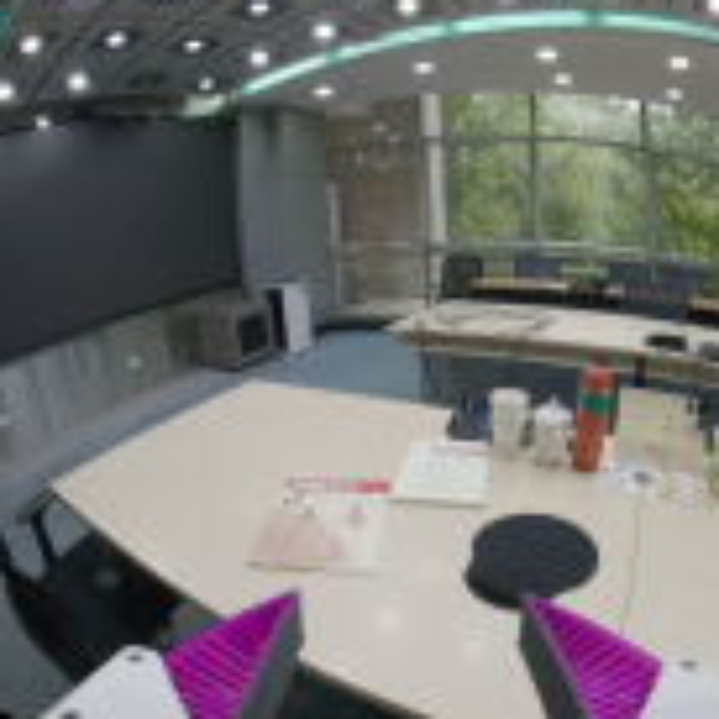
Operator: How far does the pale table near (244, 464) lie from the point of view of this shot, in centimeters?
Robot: 104.8 centimeters
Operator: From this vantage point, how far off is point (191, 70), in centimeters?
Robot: 357.8 centimeters
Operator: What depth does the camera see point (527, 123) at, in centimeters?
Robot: 475.6 centimeters
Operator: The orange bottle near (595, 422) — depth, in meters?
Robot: 0.831 meters
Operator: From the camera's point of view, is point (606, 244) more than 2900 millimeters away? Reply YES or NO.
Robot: YES
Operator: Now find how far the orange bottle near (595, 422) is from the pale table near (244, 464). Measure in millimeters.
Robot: 791 millimeters
